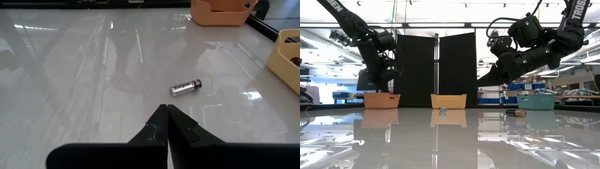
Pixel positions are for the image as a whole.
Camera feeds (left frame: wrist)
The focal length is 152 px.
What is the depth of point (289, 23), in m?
2.47
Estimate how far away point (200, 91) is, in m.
0.23
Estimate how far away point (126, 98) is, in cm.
21.5
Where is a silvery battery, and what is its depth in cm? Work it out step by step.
Location: (184, 88)
Edges: (170, 92), (201, 82)
Apparent span = sqrt((201 - 170)^2 + (92 - 82)^2) = 33 px
Real span ≈ 4.9 cm
Distance = focal length * real span / apparent span = 152 * 4.9 / 33 = 22.6 cm
